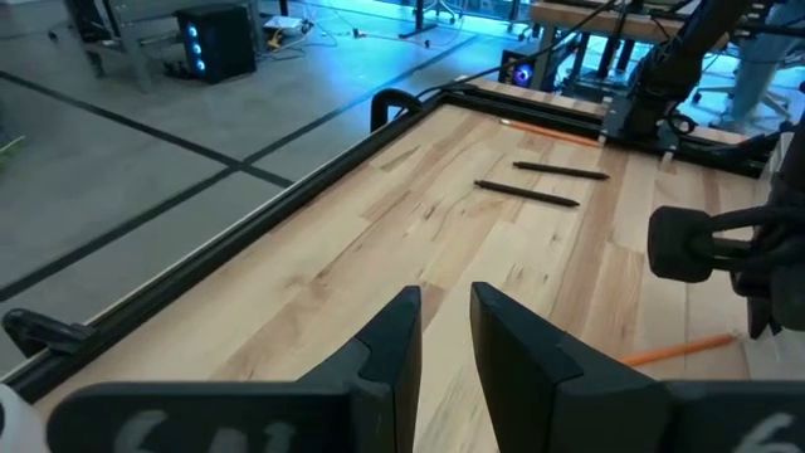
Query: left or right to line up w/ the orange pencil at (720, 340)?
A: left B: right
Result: B: right
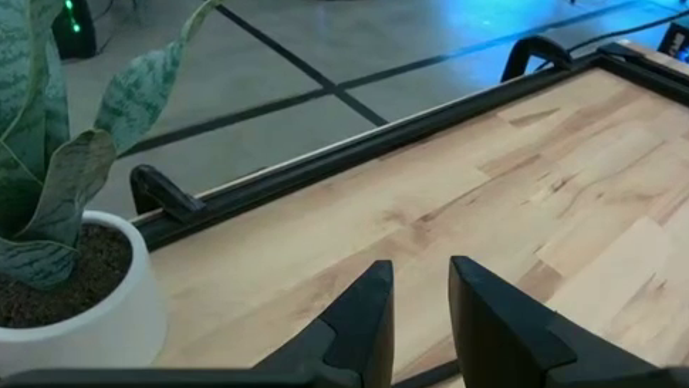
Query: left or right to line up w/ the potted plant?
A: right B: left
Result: B: left
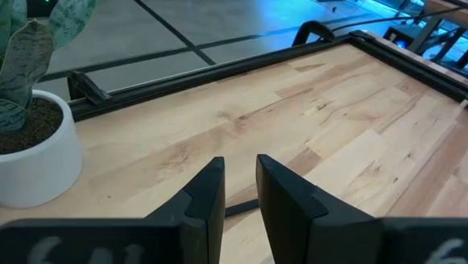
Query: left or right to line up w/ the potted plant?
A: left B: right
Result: A: left
